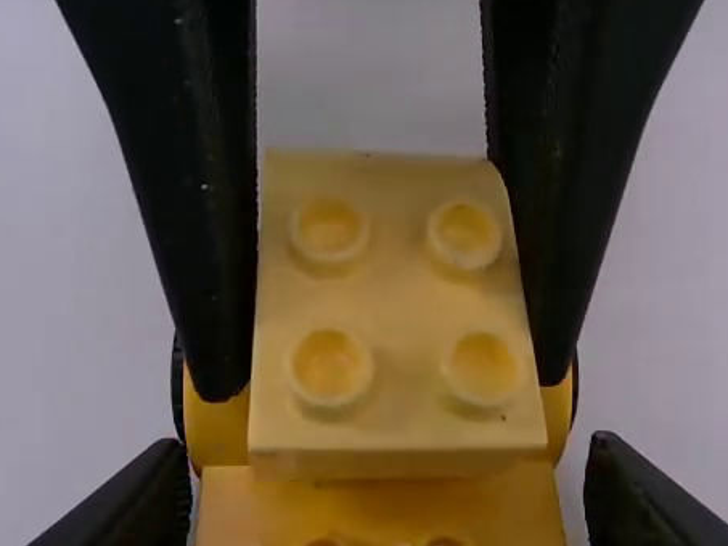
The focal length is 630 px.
Query: Pixel (x=383, y=97) further away than pixel (x=241, y=394)? Yes or no?
Result: yes
Query: Say how far the pale block at (x=396, y=310) is from pixel (x=336, y=106). (Unit: mm) Roughly is fine. Digits only.
Result: 93
Query: Which of pixel (x=339, y=23) and the pale block at (x=396, y=310) is at the front, depth-wise?
Result: pale block at (x=396, y=310)
Query: What depth would a depth sensor at the camera report for pixel (x=494, y=511) in mm? Roughly is fine. Digits only.
Result: 81
